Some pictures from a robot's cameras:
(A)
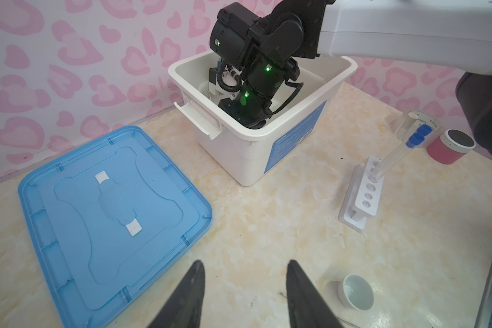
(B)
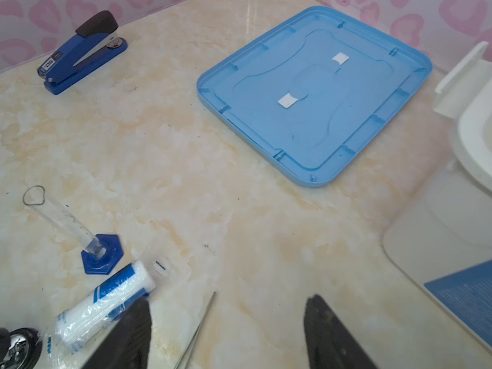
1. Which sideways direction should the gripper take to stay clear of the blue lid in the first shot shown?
right
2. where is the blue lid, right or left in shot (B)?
right
